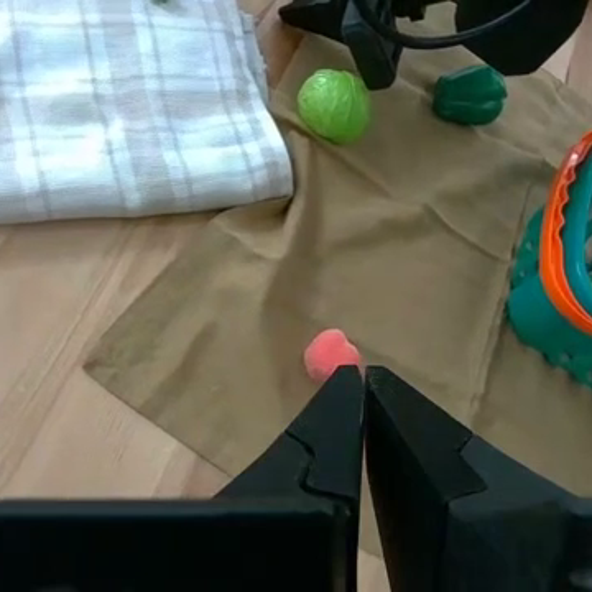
[request] Estimate the distance between the camera and the light-green ball.
[reply] 0.356 m
[request] What depth would a depth sensor at the camera report for the tan cloth?
[reply] 0.372 m
[request] What width must the gripper clear to close on the light-green ball?
[reply] 0.048 m
